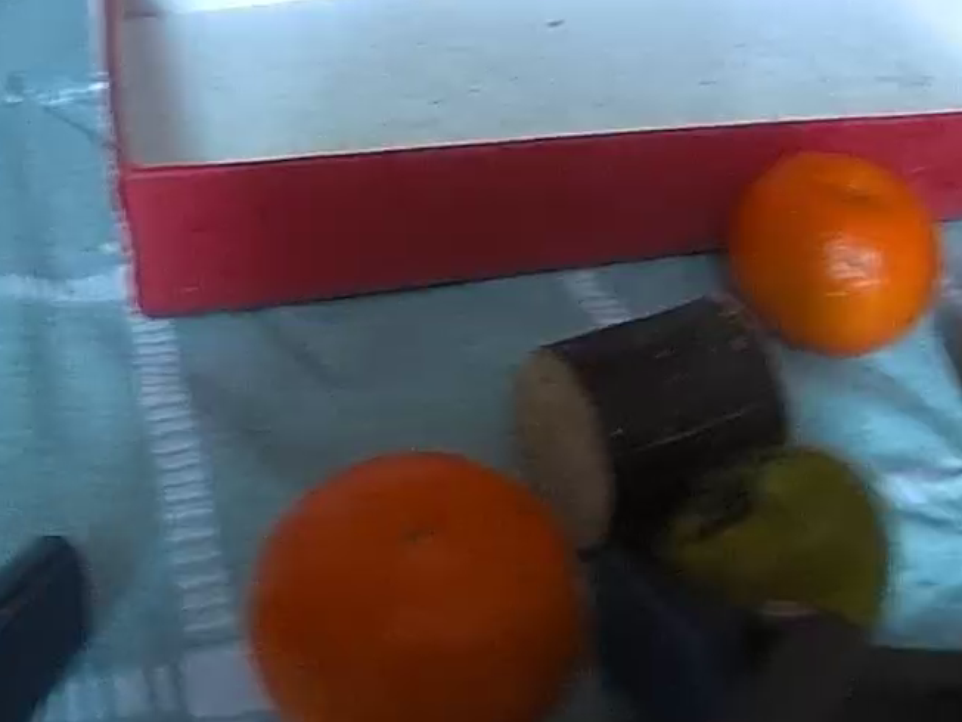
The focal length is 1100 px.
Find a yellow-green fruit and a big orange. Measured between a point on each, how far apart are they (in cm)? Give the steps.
Yellow-green fruit: at (785, 524), depth ≈ 13.2 cm
Big orange: at (416, 597), depth ≈ 12.3 cm
Gap in the image plane ≈ 4.9 cm
Depth gap = 13.2 - 12.3 = 0.9 cm
Total distance = √(gap in the image plane² + depth gap²) = √(4.9² + 0.9²) = 5.0 cm
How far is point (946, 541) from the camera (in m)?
0.166
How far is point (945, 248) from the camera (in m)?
0.243
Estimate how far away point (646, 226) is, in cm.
22.8
